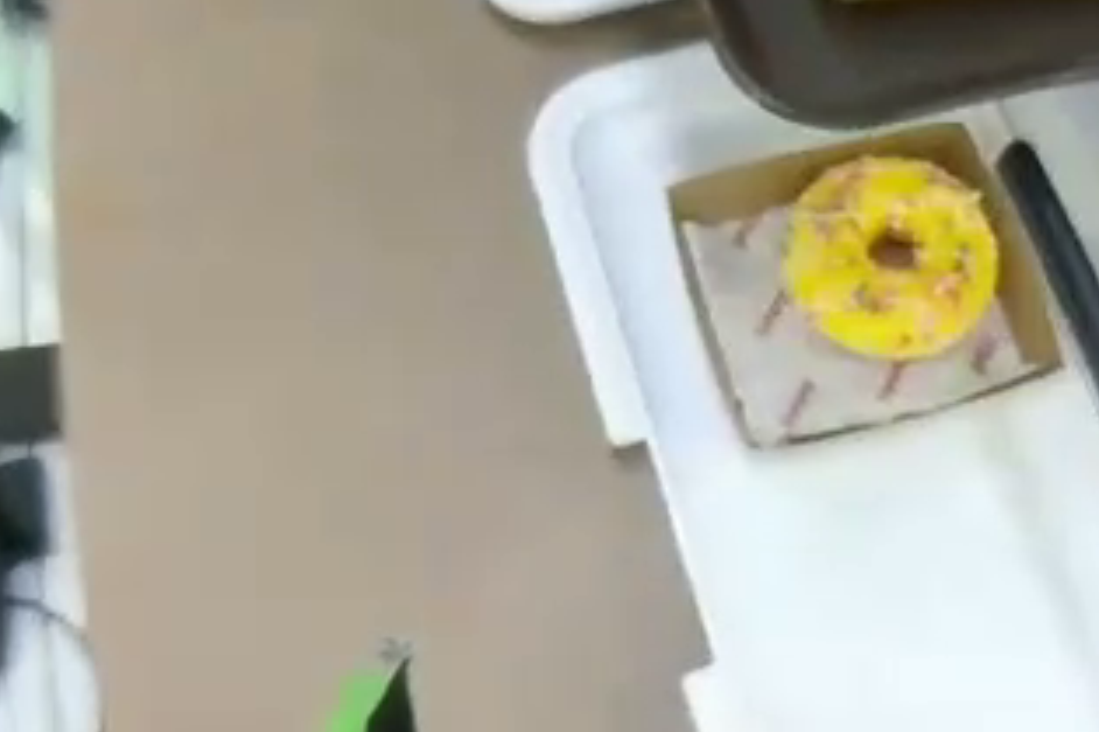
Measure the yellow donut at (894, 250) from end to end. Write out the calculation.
Actual size ≈ 9.3 cm
Edge pixels: (785, 259), (999, 259)
Size in pixels = 999 - 785 = 214 px
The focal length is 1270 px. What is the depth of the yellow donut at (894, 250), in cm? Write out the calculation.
Depth = focal length * actual size / size in pixels = 1270 * 9.3 / 214 = 55.2 cm
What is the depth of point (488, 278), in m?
0.574
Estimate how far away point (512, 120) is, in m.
0.604
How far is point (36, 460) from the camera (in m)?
0.685
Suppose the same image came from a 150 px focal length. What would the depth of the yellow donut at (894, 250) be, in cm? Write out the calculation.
Depth = focal length * actual size / size in pixels = 150 * 9.3 / 214 = 6.5 cm
